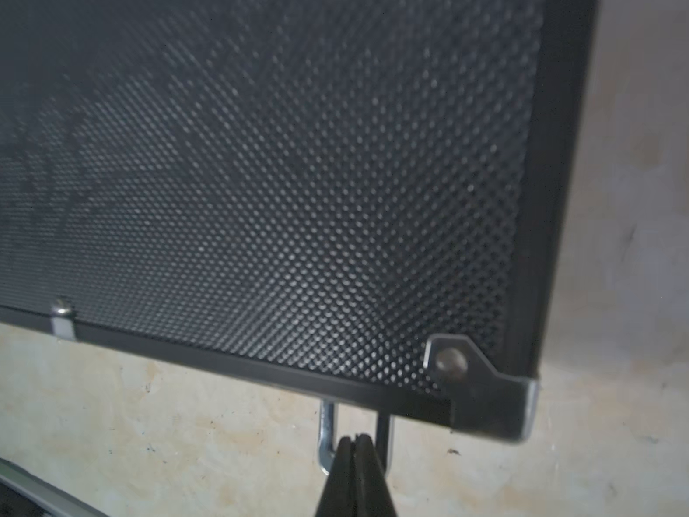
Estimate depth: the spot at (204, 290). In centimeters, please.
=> 8.3
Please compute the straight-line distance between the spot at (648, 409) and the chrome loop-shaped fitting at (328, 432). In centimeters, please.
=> 11.4
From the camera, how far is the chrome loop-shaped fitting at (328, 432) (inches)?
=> 4.0
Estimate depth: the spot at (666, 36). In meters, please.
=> 0.079
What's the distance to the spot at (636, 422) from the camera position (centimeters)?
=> 9.9
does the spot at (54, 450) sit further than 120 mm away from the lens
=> Yep
